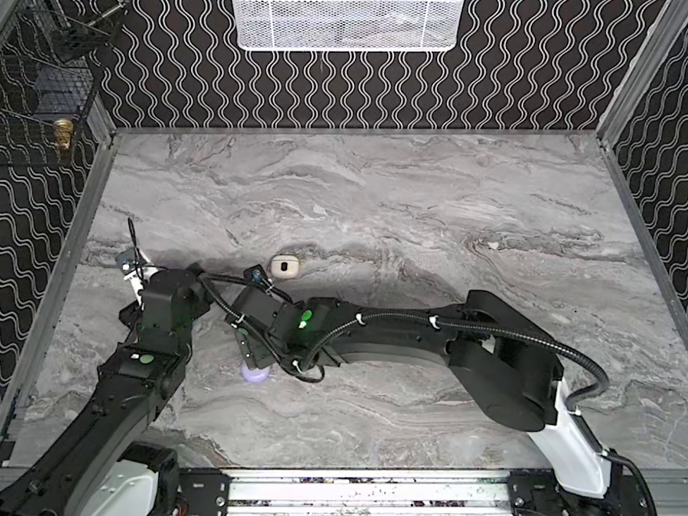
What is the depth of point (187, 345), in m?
0.692
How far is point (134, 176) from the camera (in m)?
1.140
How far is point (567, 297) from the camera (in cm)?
97.6
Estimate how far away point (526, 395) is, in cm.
52.0
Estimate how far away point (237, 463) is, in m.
0.797
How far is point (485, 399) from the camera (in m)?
0.505
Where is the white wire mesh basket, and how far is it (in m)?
(390, 11), 0.967 m
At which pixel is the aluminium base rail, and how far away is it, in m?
(257, 503), 0.773 m
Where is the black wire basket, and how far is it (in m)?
(26, 84), 0.952 m
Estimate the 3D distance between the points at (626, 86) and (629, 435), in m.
0.711
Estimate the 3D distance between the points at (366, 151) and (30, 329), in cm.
76.2
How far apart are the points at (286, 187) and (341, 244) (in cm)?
18.6
